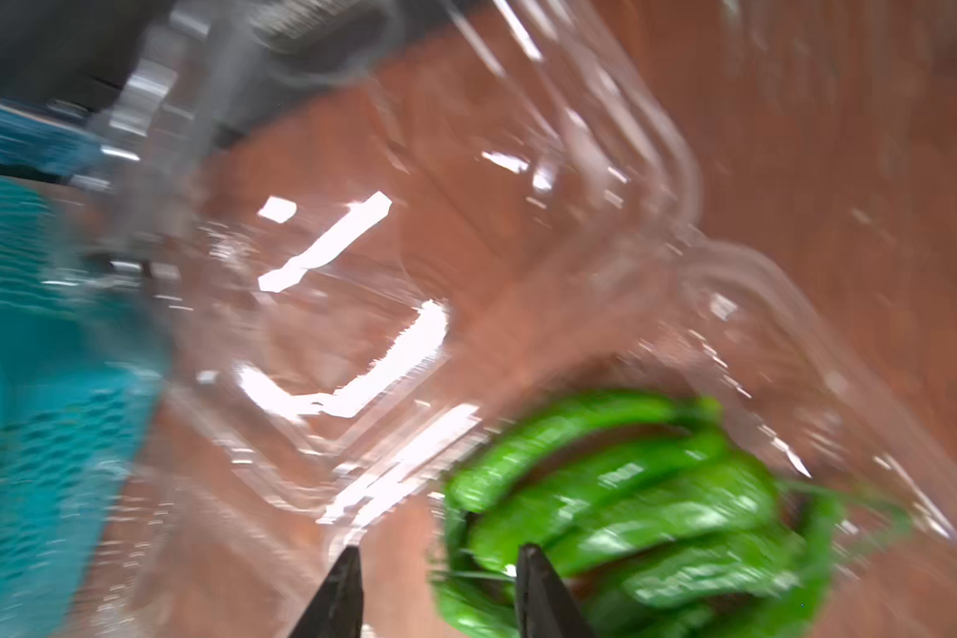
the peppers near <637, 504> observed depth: 15.1 cm
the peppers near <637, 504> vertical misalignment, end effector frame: 3.0 cm down
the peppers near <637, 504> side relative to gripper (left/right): right
